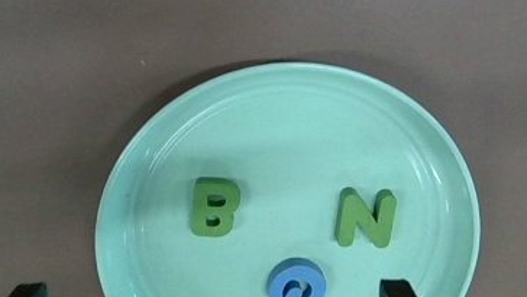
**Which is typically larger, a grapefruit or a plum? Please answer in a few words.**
A grapefruit is larger

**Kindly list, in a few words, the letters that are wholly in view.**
B and N

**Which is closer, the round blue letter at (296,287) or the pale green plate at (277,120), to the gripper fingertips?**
the pale green plate

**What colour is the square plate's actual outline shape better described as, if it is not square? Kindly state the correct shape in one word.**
Round

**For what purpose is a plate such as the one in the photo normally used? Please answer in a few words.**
Serving food

